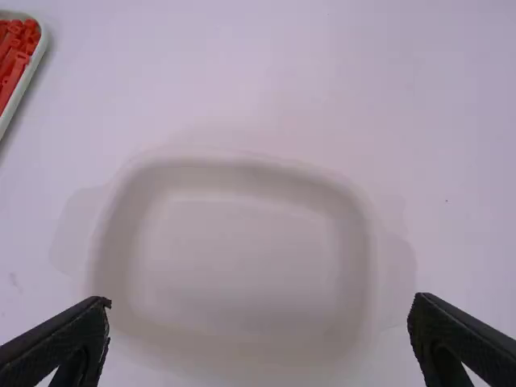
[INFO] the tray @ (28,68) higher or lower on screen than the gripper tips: higher
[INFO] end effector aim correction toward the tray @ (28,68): 21.0 centimeters left / 5.4 centimeters up
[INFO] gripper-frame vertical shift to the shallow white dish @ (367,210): 3.1 centimeters down
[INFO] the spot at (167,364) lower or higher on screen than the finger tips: lower
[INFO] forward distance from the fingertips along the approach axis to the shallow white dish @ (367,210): 12.4 centimeters
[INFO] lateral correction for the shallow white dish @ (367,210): right
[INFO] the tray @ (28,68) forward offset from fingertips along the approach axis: 23.5 centimeters
